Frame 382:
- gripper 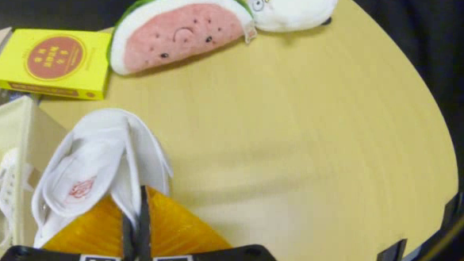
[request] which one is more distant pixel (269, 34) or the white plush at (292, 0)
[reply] pixel (269, 34)
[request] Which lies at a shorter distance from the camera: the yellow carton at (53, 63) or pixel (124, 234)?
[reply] pixel (124, 234)
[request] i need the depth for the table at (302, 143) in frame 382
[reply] 15.7 inches
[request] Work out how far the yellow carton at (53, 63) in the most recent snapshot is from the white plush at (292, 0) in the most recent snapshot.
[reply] 20.2 inches
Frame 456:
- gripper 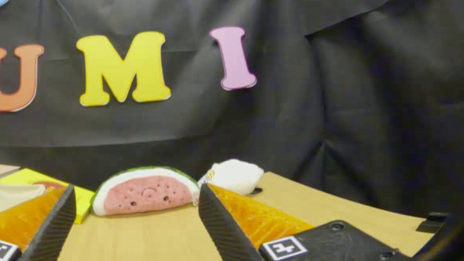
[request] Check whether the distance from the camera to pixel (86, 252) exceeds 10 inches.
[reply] yes
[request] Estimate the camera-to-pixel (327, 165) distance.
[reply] 45.4 inches
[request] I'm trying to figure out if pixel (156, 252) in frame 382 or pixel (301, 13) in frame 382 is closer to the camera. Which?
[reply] pixel (156, 252) in frame 382
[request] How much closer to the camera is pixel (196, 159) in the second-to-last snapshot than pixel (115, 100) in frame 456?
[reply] 19.7 inches
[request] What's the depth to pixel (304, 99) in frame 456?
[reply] 45.1 inches
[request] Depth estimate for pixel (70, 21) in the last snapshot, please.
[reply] 31.0 inches
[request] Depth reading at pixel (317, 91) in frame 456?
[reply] 45.3 inches
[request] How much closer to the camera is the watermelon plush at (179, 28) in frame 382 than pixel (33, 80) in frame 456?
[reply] 13.3 inches
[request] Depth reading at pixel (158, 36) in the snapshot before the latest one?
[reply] 16.0 inches
